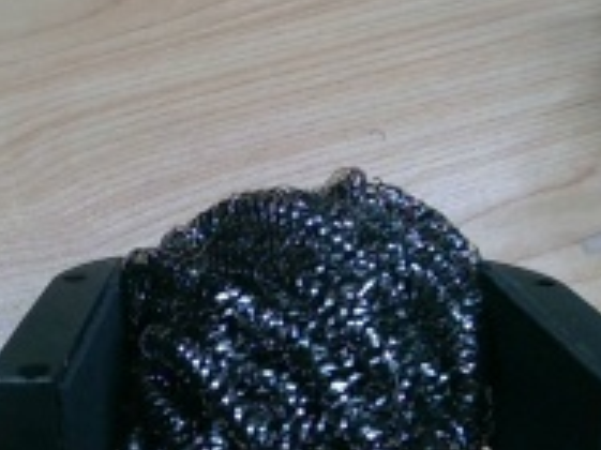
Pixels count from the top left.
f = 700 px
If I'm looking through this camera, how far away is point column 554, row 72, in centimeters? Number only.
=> 20
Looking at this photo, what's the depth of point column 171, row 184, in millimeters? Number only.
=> 160
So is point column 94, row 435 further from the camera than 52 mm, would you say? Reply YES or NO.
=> YES.
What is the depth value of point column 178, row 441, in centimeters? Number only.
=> 8
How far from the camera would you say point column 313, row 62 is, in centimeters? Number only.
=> 19
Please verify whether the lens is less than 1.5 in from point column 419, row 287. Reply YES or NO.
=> NO.
